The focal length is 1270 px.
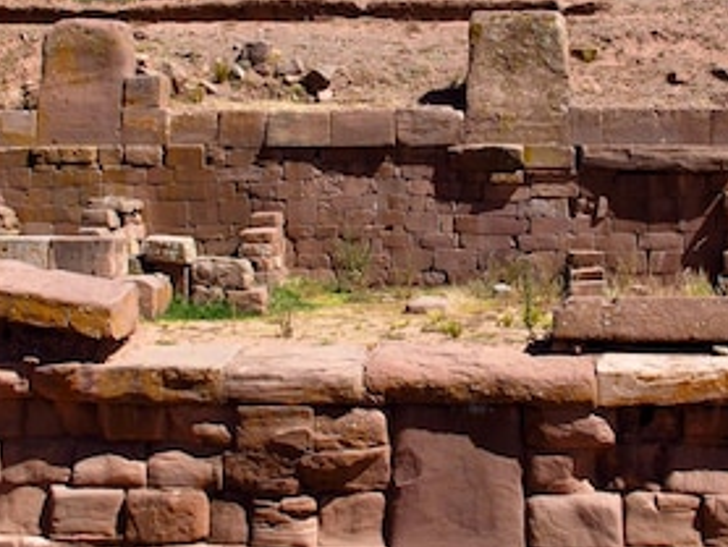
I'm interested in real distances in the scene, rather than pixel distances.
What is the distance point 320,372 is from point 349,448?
0.38m

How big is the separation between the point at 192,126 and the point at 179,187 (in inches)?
27.0

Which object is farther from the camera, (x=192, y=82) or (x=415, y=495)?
(x=192, y=82)

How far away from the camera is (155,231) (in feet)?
46.7

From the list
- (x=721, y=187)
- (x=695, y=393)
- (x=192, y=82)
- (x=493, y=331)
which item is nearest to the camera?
(x=695, y=393)

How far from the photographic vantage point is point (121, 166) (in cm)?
1429

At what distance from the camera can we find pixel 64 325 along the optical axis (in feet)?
20.3

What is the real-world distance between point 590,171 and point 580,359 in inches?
303

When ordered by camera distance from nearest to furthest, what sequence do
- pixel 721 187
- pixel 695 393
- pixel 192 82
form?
pixel 695 393 → pixel 721 187 → pixel 192 82

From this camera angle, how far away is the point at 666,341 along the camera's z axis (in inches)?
251

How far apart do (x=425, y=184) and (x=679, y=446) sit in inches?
318

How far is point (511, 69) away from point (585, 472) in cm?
823

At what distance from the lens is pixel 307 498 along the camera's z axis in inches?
241

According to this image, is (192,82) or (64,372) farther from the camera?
(192,82)

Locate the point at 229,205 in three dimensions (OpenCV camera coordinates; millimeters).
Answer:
(-1485, -759, 14130)

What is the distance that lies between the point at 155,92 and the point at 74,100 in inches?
37.1

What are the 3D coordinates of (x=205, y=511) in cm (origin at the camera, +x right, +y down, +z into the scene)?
(-75, 113, 618)

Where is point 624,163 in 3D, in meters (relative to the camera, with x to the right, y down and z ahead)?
(2.77, -1.17, 13.35)

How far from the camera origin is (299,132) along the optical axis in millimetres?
13905

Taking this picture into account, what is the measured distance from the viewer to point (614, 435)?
235 inches

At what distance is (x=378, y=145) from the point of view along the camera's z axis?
1380 centimetres

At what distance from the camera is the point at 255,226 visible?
1386 cm

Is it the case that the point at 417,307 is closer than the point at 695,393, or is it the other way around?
the point at 695,393
